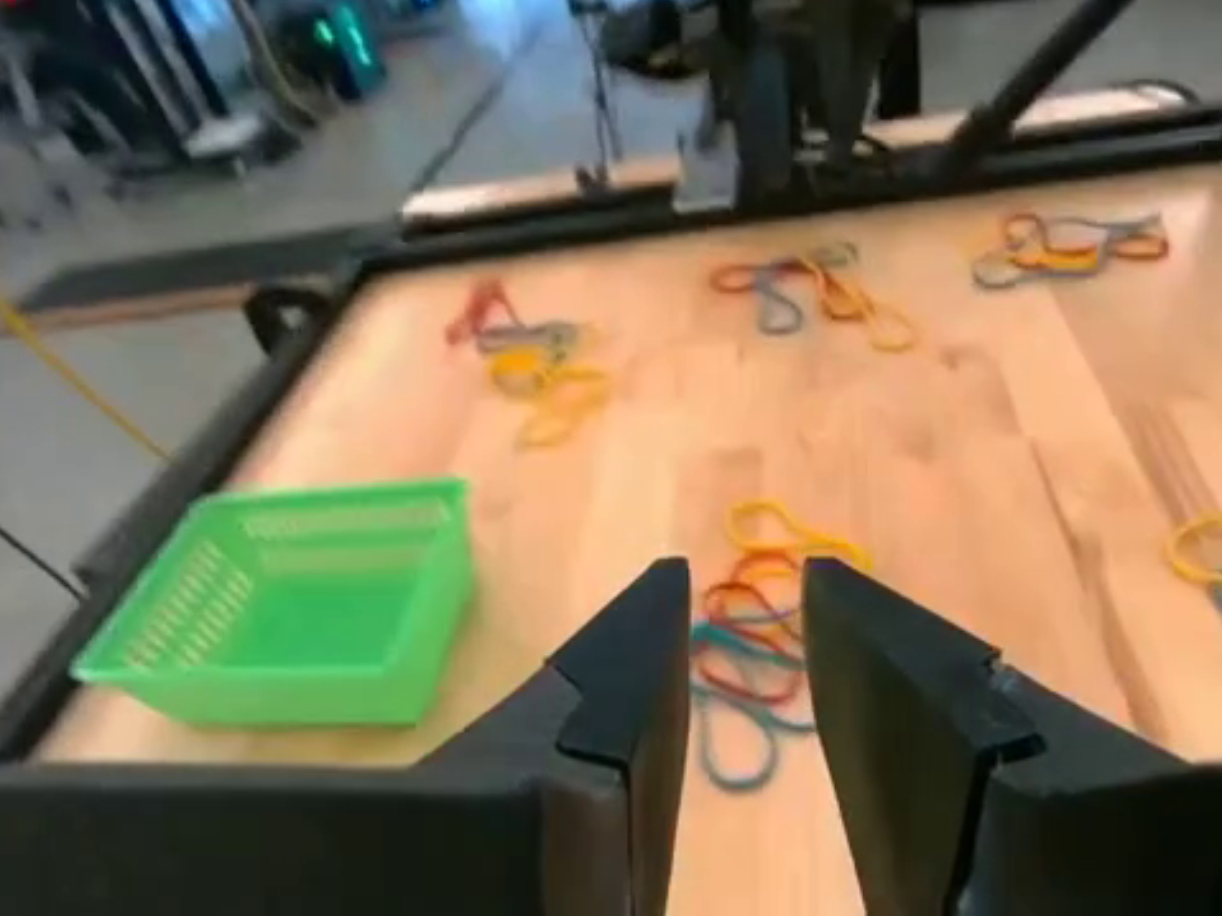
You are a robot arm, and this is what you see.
### Is the green basket small enough across to fit a 0.1 metres opening? Write 1 for yes and 0 for no.
0

